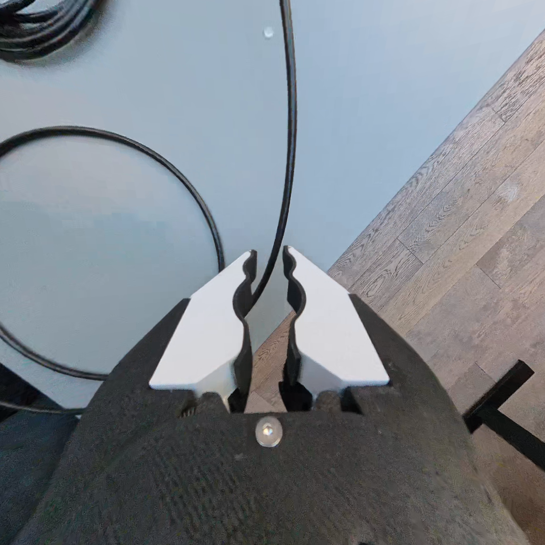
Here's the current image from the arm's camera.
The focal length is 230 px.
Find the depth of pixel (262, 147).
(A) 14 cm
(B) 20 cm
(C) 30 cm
(B)
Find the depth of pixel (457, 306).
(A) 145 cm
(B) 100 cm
(B)
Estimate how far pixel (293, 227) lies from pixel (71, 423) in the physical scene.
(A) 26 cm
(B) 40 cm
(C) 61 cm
(B)
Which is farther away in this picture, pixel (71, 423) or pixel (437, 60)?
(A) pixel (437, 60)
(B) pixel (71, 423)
(B)
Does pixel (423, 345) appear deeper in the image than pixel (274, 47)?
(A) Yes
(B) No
(A)
